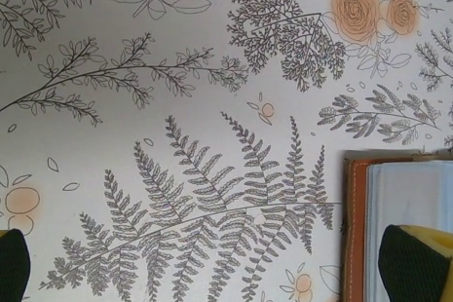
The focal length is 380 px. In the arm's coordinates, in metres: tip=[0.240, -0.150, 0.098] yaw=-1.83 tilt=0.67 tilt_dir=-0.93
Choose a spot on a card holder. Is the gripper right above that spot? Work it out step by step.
Card holder: pixel (357, 252)
Spot straight below the gripper: (119, 193)
Gap right in the picture ≈ 0.136 m
Gap up in the picture ≈ -0.046 m
Picture right, in the arm's axes = (cos(yaw), sin(yaw)) = (cos(-1.83), sin(-1.83)) = (-0.256, -0.967)
Picture up, in the arm's axes = (-sin(yaw), cos(yaw)) = (0.967, -0.256)
Move = gap right × picture right + gap up × picture up = 0.136 × (-0.256, -0.967) + (-0.046) × (0.967, -0.256) = (-0.079, -0.120) m
Target = tip + move = (0.240, -0.150) + (-0.079, -0.120) = (0.161, -0.270) m
Length of the move = √((-0.079)² + (-0.120)²) = 0.144 m
Lined up (within 0.02 m)? 0.144 ≥ 0.02, so no
